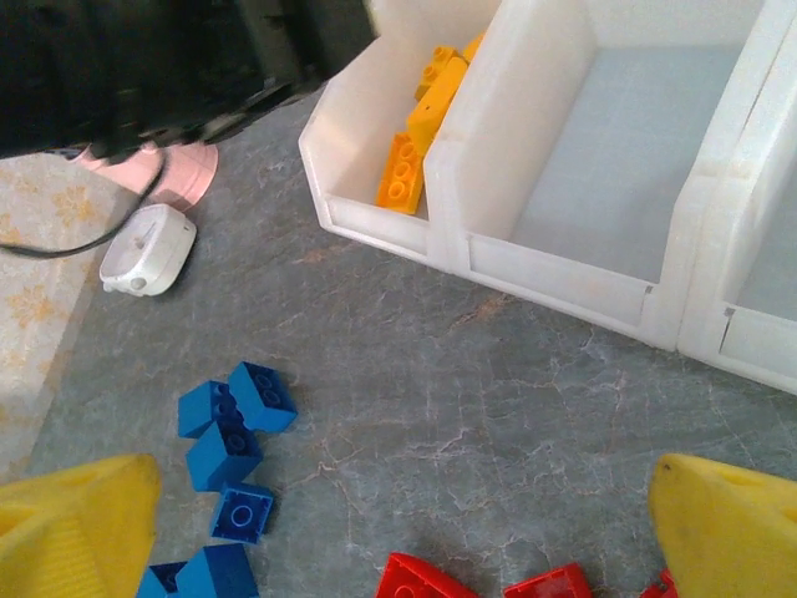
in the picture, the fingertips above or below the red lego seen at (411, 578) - above
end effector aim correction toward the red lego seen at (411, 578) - right 0 inches, down 6 inches
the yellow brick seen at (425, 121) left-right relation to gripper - right
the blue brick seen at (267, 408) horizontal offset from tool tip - left 4 inches
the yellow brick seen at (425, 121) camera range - 13 inches
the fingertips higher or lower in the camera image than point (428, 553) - higher
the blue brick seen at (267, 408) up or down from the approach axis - down
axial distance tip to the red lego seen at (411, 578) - 3 inches
